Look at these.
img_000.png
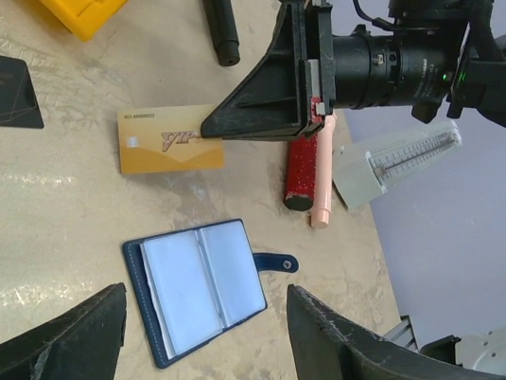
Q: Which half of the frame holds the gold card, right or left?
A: left
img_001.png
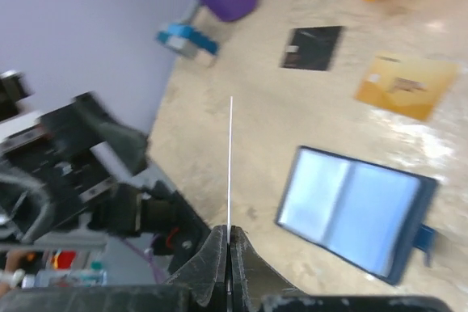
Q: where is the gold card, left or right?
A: right
